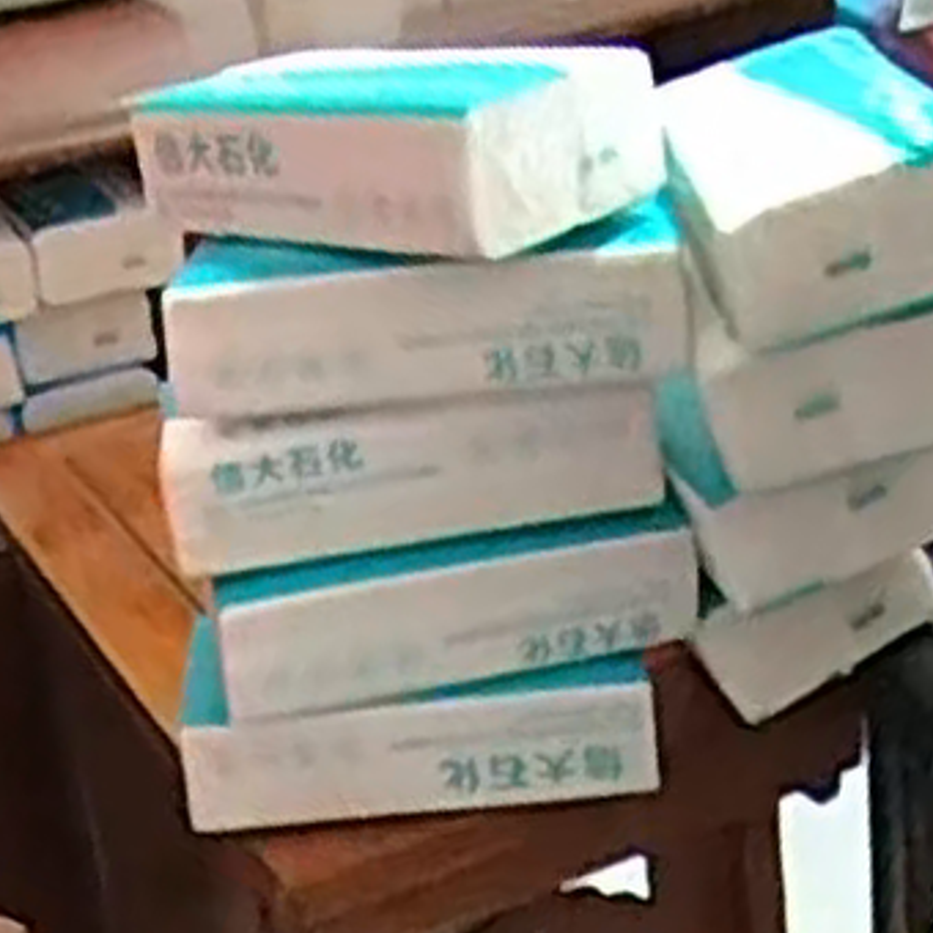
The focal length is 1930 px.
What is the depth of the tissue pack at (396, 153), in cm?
66.1
